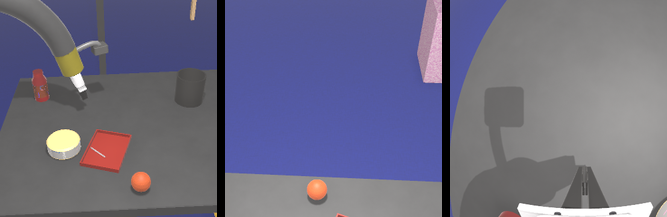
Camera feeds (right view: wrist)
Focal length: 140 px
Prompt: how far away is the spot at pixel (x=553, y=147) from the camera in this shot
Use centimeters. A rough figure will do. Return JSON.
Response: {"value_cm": 17}

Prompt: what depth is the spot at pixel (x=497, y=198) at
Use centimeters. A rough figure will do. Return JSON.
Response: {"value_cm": 18}

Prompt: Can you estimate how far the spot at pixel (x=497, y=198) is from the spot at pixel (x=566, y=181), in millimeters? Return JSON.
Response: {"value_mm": 115}

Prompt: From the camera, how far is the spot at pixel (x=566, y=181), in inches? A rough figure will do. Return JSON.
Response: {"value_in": 7}

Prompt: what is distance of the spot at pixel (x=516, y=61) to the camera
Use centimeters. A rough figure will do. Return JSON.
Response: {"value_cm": 18}

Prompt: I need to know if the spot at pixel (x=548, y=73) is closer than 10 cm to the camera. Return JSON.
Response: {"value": false}

